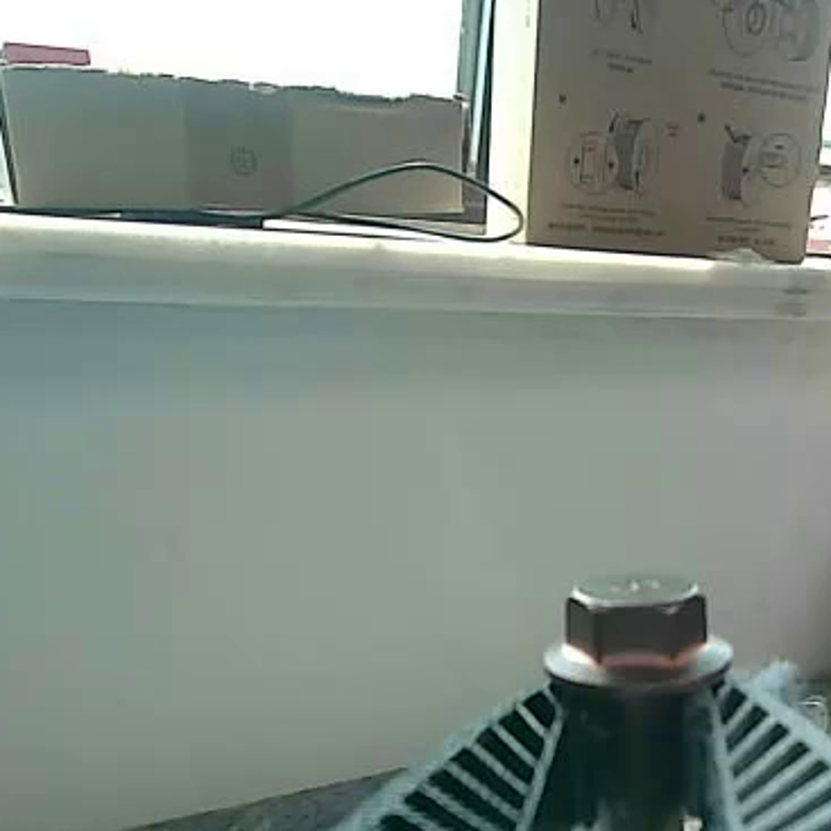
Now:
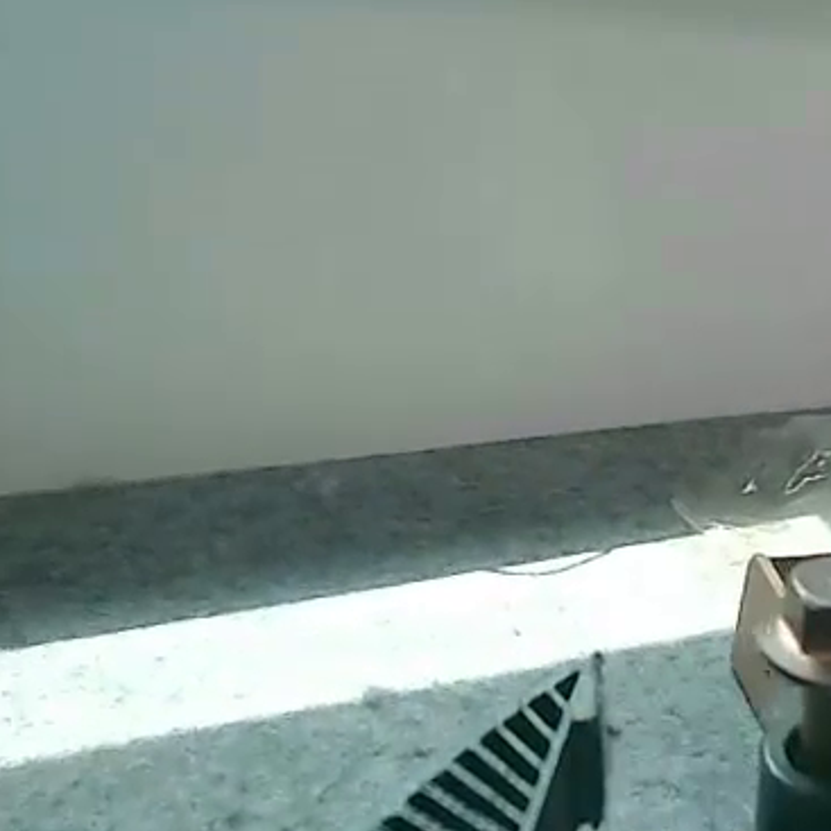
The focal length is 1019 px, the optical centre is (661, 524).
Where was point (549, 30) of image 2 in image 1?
[460, 398]
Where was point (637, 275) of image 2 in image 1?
[555, 591]
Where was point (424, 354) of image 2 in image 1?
[356, 686]
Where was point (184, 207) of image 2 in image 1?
[128, 578]
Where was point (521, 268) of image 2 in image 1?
[447, 597]
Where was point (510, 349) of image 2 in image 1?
[440, 672]
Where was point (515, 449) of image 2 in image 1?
hidden
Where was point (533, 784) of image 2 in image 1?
on the gripper
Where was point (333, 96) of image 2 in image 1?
[269, 469]
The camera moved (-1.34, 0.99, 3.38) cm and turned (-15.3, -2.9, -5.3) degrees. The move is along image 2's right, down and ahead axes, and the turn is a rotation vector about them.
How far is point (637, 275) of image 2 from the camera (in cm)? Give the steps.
Same point in image 1: (555, 591)
Lens distortion: small
With the camera's turn undone = (555, 591) rotated by (15.3, 2.9, 5.3) degrees = (613, 309)
Disparity in y = 309 - 275 = 34 px
Pixels from centre = 309 - 524 = -215 px
Depth = (focal length * move down - pixels from centre * move ahead) / disparity = (1019 * 0.99 - (-215) * 3.38) / 34 = (1008.81 - (-726.7)) / 34 = 1735.51 / 34 = 51.0 cm
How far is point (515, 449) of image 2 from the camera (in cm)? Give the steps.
Same point in image 1: hidden, so can't triangulate
Estimated depth ≈ 53.0 cm
